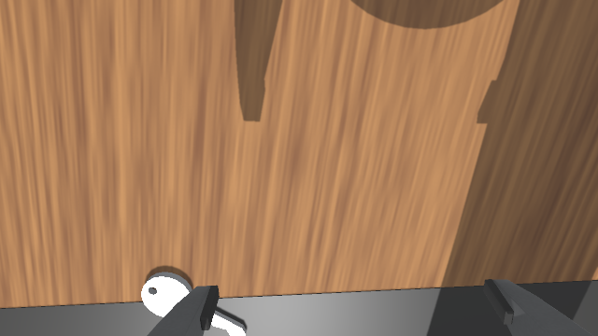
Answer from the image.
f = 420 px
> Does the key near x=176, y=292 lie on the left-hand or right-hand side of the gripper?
I'm going with left.
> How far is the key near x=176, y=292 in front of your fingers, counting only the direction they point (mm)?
About 47 millimeters along the axis.
